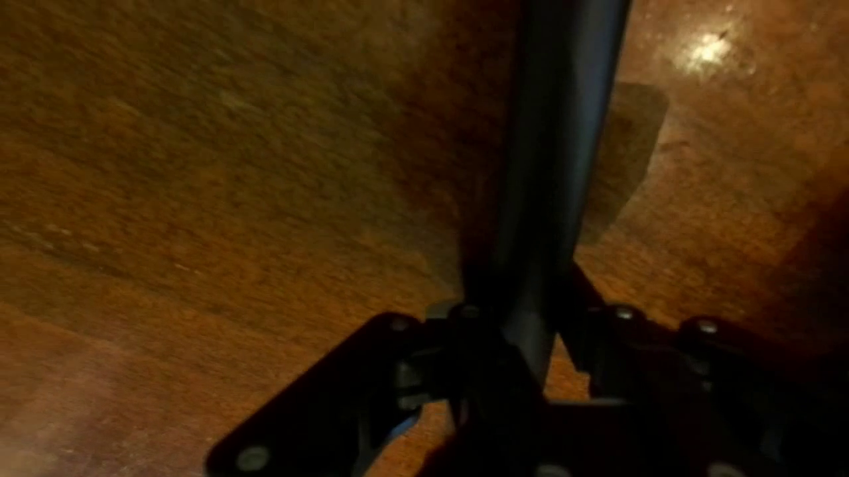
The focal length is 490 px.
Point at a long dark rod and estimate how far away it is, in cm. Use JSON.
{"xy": [570, 30], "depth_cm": 11.3}
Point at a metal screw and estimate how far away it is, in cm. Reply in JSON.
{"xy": [708, 326], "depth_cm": 11.9}
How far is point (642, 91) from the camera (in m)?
0.14
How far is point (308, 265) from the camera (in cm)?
18.1
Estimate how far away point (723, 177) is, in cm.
15.7
